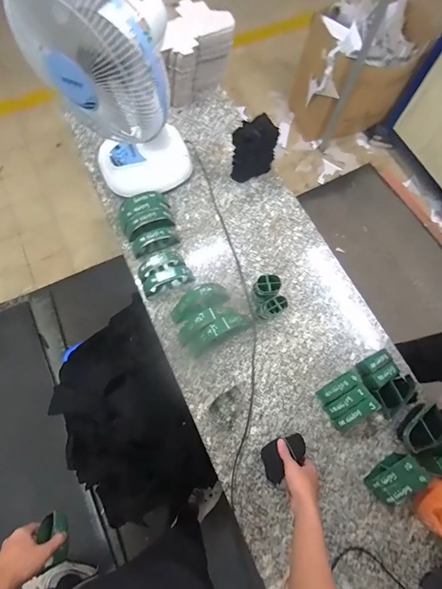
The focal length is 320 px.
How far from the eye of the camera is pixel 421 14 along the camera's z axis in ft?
5.69

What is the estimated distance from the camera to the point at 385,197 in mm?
1666

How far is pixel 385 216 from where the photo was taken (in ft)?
5.38

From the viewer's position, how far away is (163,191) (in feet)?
3.26

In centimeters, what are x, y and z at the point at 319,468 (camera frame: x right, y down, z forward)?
(22.9, 40.3, 74.6)

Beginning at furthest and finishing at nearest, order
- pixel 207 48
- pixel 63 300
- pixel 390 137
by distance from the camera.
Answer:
pixel 390 137
pixel 63 300
pixel 207 48

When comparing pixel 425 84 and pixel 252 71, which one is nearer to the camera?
pixel 425 84

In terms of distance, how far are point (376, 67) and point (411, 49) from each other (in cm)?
45.7

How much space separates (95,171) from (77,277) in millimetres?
742

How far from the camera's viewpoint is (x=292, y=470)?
2.040ft

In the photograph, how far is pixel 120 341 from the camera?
109.5 centimetres

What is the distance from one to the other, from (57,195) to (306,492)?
1.97 meters

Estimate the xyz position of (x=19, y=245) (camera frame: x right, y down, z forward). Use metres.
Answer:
(-1.142, -0.278, 1.826)

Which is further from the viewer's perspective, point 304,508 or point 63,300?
point 63,300

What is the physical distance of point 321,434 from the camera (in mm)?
768

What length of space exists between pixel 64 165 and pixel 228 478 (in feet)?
6.45

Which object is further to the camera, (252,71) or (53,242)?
(252,71)

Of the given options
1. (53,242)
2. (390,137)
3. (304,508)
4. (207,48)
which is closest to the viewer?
(304,508)

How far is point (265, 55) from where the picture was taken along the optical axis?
1.99 metres

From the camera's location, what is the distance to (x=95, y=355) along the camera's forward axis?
3.607ft

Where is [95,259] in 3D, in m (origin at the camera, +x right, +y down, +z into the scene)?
(-0.699, -0.192, 1.789)

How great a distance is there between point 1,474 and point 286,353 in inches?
58.12

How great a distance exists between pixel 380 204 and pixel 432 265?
39.3cm
